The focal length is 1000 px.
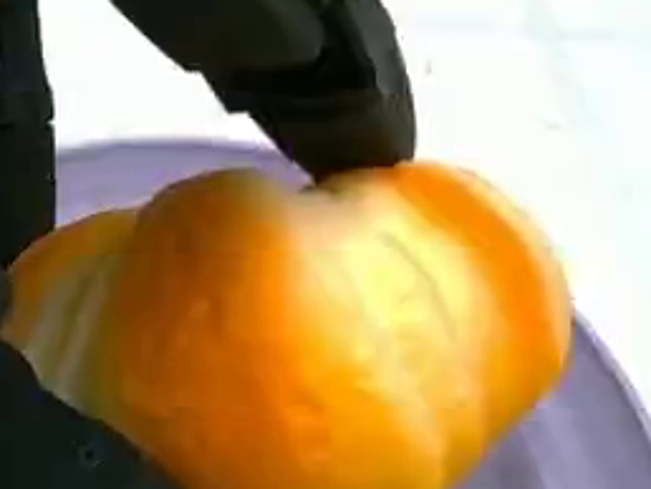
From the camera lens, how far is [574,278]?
0.975ft

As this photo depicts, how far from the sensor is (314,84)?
136 millimetres

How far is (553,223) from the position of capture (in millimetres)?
314

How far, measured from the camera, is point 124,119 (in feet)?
1.06

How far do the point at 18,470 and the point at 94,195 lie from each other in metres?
0.17

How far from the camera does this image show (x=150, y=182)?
0.869 feet

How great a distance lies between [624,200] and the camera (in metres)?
0.33

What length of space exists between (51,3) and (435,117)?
15.1 centimetres

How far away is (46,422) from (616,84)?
1.060 feet

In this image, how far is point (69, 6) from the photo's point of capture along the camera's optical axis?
36.7cm

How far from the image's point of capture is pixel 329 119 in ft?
0.46

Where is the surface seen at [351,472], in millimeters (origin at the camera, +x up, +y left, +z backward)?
(-27, -3, -118)

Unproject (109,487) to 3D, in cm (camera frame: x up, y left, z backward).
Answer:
(-2.5, 2.2, -10.3)

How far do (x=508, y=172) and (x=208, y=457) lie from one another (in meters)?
0.23
